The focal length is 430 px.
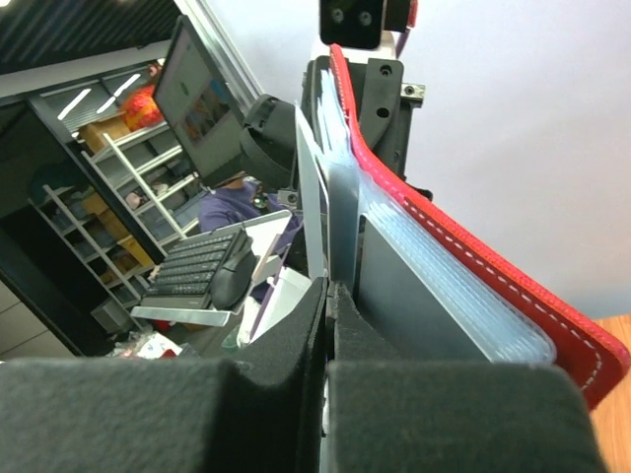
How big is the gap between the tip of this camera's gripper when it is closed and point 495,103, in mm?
538

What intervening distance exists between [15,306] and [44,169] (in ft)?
4.165

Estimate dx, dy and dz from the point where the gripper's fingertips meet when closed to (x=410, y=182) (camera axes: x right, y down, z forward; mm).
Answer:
(153, -108, 543)

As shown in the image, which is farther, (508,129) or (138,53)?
(138,53)

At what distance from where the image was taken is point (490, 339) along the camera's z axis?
8.3 centimetres

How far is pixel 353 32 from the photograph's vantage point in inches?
10.77

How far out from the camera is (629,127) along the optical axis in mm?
524

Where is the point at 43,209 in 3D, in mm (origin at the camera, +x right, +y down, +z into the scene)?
(-2450, -247, 4019)

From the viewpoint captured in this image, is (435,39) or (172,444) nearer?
(172,444)

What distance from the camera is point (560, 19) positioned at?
1.636 ft

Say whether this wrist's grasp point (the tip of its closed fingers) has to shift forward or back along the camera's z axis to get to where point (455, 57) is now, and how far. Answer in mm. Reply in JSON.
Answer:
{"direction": "forward", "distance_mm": 420}

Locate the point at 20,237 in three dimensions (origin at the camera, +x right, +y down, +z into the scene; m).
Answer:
(-2.514, 0.012, 3.808)

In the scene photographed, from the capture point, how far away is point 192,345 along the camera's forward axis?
3.616 m

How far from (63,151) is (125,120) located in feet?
1.946

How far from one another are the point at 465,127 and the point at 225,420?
644mm

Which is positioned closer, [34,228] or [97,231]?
[34,228]

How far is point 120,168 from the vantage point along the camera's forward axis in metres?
4.038

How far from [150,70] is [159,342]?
9.253 ft

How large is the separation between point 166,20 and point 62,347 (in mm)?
3358

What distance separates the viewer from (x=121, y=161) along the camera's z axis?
393.0 cm

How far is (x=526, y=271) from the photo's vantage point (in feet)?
2.249

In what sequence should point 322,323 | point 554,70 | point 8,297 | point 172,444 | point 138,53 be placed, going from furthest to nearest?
point 138,53 → point 8,297 → point 554,70 → point 322,323 → point 172,444

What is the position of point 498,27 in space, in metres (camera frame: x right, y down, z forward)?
(0.239, -0.273, 0.530)

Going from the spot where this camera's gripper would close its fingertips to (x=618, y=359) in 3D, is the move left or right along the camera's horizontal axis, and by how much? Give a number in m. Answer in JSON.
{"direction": "right", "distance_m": 0.048}

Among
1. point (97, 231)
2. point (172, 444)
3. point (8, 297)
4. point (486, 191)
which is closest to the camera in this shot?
point (172, 444)

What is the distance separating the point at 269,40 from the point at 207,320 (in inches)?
17.03

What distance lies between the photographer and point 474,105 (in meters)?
0.591
